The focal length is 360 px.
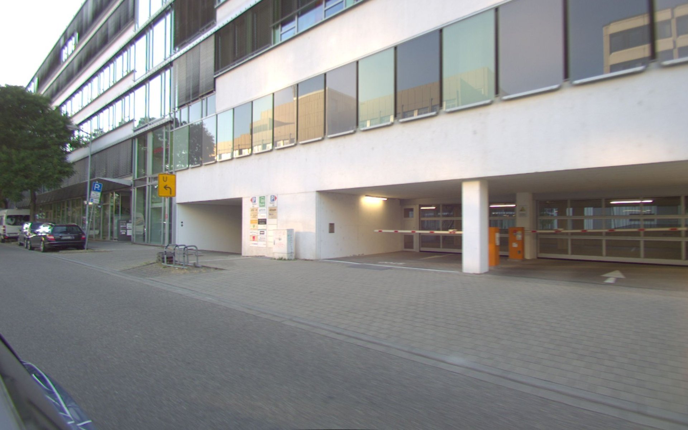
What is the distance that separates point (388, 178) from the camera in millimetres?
10279

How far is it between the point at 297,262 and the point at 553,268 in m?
7.33

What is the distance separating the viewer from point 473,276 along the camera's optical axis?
8.30 m

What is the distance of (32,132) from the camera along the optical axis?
75.6 feet

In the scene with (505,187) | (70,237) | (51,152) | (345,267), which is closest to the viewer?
(345,267)

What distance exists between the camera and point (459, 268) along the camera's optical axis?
31.1ft

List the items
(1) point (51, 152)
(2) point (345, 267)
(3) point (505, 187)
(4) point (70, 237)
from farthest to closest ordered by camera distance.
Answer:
(1) point (51, 152)
(4) point (70, 237)
(3) point (505, 187)
(2) point (345, 267)

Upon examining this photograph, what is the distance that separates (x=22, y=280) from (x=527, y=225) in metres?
15.0

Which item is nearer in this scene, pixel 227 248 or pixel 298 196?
pixel 298 196

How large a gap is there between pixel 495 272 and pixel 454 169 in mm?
2666

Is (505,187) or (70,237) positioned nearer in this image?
(505,187)

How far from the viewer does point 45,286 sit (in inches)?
318

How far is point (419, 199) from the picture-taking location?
15.7 m

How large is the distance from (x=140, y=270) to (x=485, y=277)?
9.62 m

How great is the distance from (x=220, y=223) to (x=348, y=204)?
1075 centimetres

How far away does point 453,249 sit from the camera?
48.5ft

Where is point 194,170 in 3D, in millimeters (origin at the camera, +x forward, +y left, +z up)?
(17942, 7268, 2114)

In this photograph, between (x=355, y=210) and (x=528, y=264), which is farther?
(x=355, y=210)

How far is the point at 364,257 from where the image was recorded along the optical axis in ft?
43.1

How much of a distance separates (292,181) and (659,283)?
1030 cm

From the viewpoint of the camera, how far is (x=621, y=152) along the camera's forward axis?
22.3ft

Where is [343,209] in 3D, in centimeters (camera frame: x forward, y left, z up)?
(1333, -19, 15)

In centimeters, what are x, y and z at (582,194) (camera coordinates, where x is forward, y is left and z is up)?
(1179, -805, 64)
